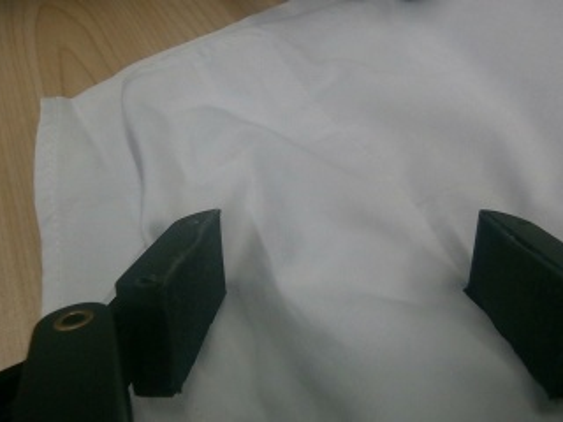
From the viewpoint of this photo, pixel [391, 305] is eight centimetres away.
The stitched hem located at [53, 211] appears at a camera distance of thirteen centimetres.
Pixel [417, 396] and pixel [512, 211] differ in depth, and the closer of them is pixel [417, 396].
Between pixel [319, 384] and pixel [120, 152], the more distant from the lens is pixel [120, 152].
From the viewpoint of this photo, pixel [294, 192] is ten centimetres away.
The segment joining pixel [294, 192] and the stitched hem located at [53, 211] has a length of eight centimetres.
